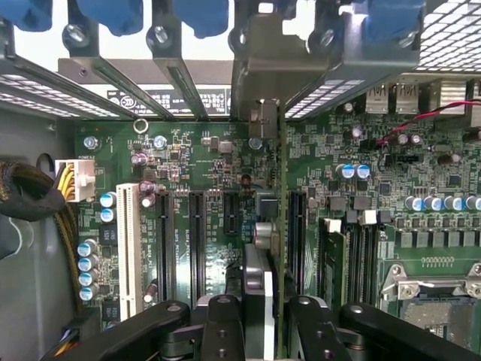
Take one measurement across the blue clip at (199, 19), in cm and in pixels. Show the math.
Real size ≈ 1.1 cm
Opposite edges: (179, 19), (228, 19)
Size in pixels = 228 − 179 = 49 px
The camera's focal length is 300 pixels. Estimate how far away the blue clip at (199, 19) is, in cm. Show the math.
Distance = focal length × real size / size in pixels = 300 × 1.1 / 49 = 6.7 cm
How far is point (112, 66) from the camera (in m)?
0.08
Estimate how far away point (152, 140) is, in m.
0.18
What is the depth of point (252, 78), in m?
0.09
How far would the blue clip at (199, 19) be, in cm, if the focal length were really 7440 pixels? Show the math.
Distance = focal length × real size / size in pixels = 7440 × 1.1 / 49 = 167.0 cm
